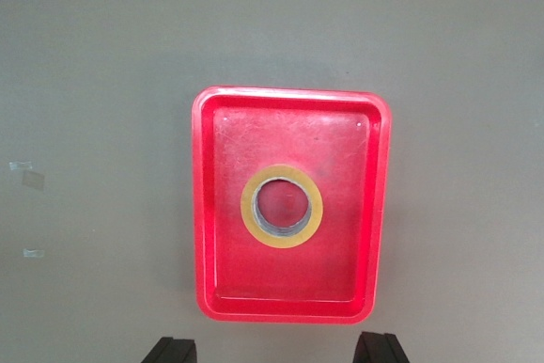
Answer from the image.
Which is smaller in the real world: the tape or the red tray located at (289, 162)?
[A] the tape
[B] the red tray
A
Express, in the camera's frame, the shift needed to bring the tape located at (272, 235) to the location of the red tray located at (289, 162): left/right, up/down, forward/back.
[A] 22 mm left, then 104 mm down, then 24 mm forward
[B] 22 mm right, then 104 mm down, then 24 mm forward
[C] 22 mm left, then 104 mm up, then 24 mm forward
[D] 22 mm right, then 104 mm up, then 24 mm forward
D
